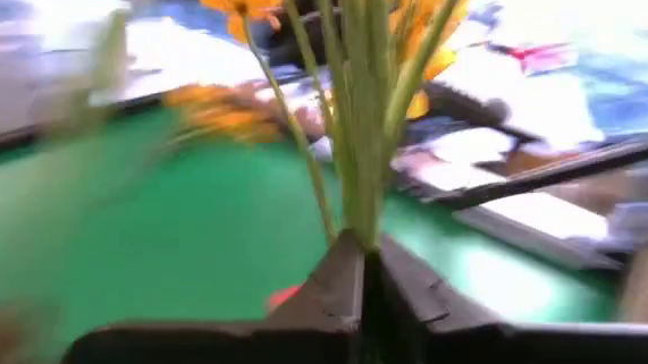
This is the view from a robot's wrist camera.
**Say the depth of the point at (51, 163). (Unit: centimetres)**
45.7

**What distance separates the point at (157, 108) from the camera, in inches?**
25.1

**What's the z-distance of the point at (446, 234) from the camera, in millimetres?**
511

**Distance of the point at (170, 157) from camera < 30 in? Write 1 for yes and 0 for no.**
1

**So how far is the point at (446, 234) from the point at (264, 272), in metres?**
0.267

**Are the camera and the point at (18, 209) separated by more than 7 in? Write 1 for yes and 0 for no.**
1

